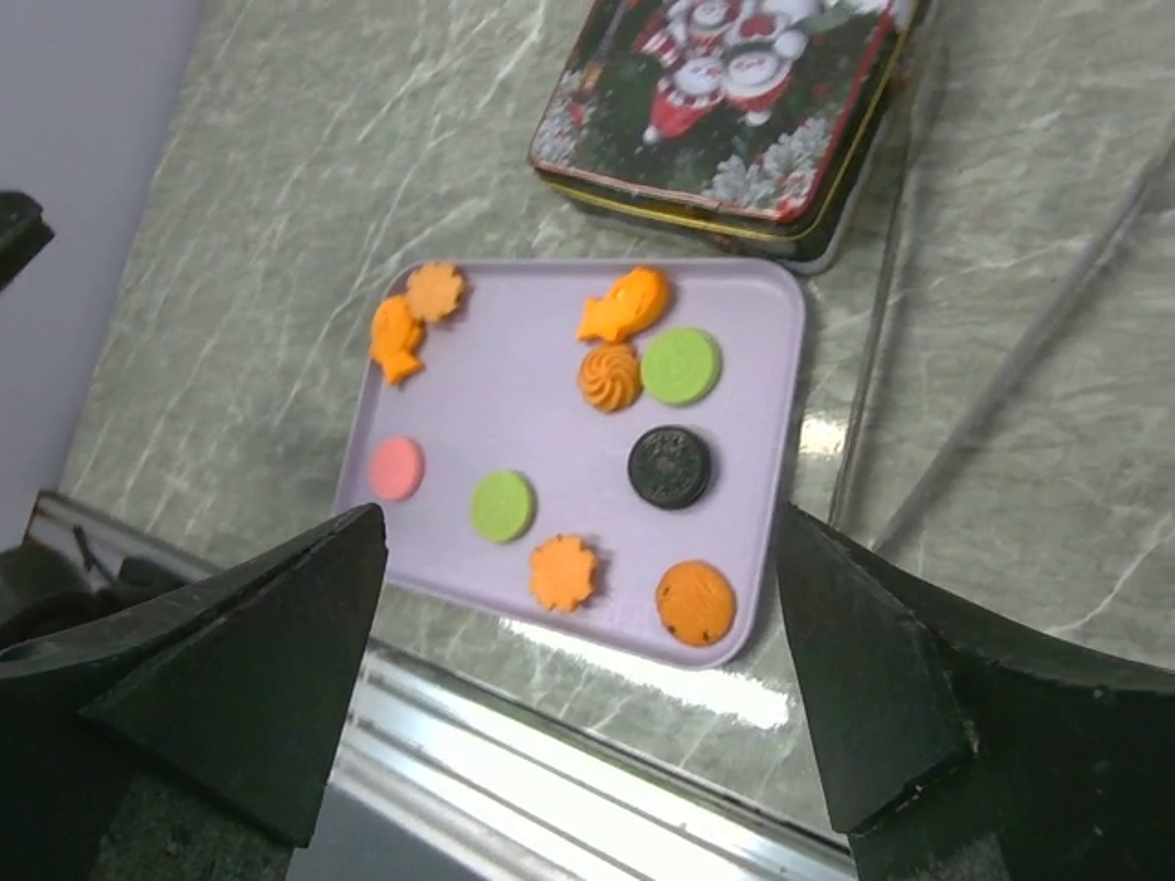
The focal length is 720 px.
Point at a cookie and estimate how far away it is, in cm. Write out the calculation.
Pixel: (606, 377)
Edges: (609, 344), (609, 412)
Size in pixels = 412 - 344 = 68 px
Actual size ≈ 4.0 cm
Distance = focal length * actual size / size in pixels = 720 * 4.0 / 68 = 42.4 cm
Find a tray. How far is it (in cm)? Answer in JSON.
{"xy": [535, 423], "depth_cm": 45.0}
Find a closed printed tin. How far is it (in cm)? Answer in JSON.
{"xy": [726, 94], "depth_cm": 35.6}
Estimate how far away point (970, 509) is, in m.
0.329
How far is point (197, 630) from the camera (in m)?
0.086
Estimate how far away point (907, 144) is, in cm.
37.4
